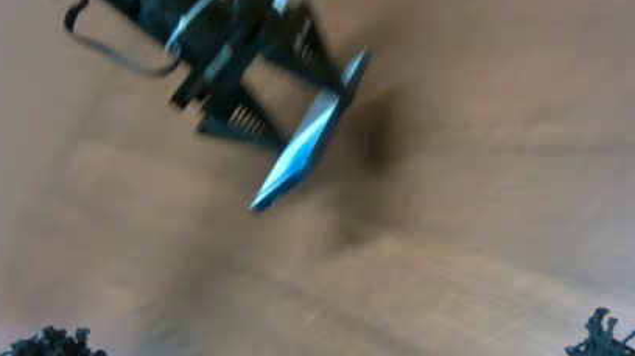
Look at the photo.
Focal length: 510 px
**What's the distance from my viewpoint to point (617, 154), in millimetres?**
319 mm

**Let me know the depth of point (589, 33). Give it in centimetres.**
37.2 cm

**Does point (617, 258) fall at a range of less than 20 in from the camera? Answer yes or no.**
yes

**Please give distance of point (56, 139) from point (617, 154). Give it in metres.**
0.909 m

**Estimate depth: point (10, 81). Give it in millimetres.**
866 mm

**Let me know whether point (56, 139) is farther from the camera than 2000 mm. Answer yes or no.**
no

